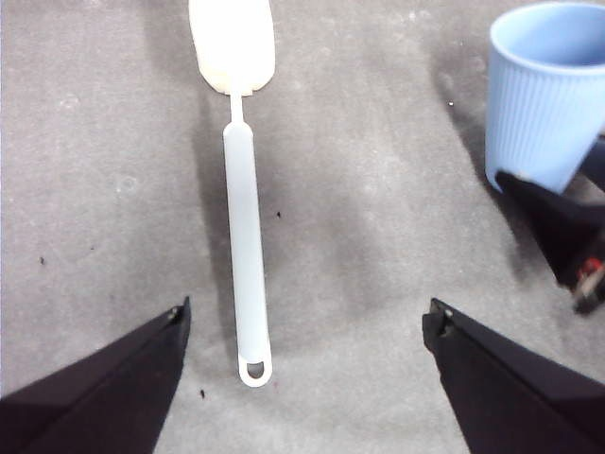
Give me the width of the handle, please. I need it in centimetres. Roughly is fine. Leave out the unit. 2
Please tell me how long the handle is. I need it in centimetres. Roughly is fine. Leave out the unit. 17
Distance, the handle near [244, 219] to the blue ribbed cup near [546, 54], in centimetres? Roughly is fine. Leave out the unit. 22
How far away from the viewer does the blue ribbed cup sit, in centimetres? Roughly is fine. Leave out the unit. 27
